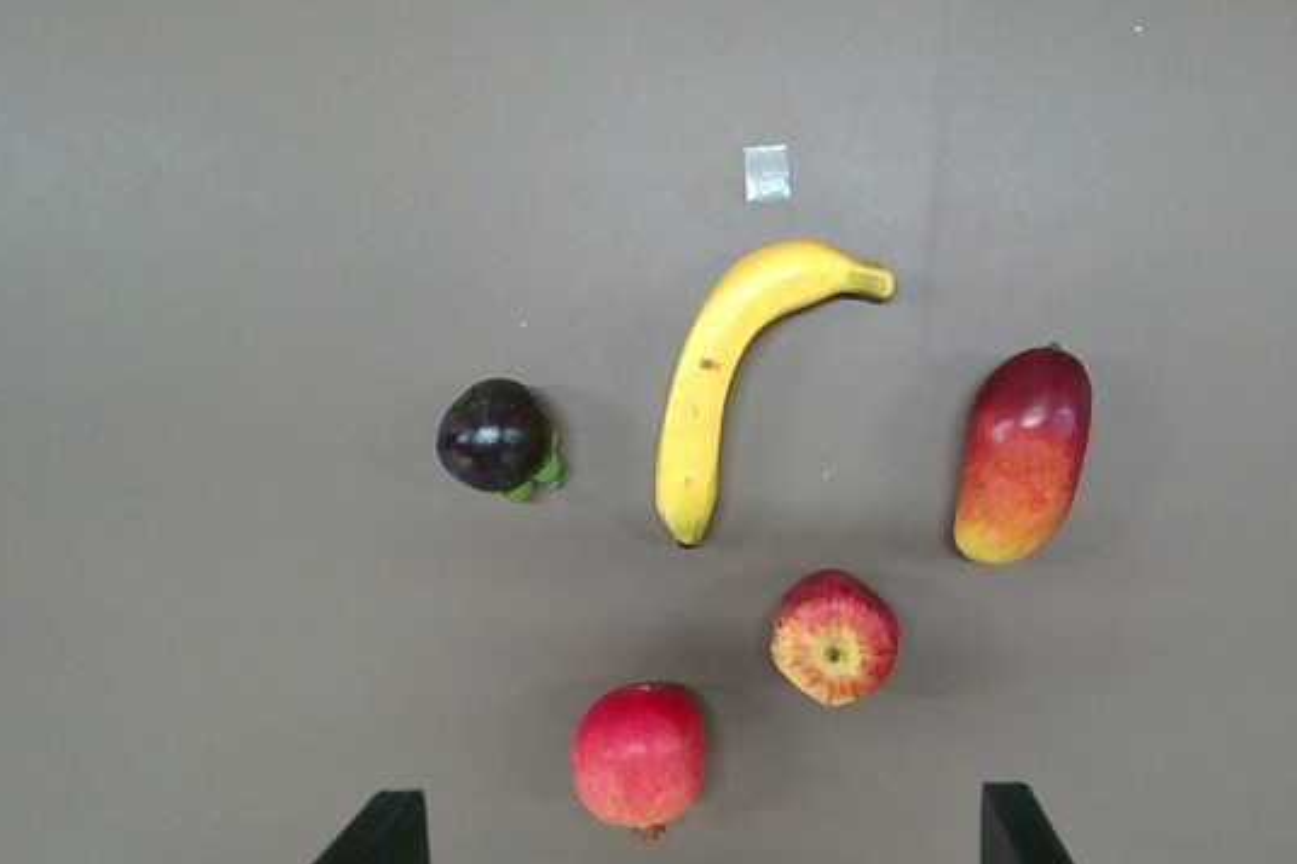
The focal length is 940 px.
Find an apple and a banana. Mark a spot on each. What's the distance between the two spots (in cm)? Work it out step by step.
Apple: at (836, 630), depth ~ 49.8 cm
Banana: at (780, 279), depth ~ 49.7 cm
Difference in the image plane ~ 18.8 cm
Depth difference = 49.8 - 49.7 = 0.1 cm
Distance = sqrt(difference in the image plane**2 + depth difference**2) = sqrt(18.8**2 + 0.1**2) = 18.8 cm
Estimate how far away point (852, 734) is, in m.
0.570
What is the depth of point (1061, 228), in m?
0.520
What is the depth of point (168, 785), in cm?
59.7
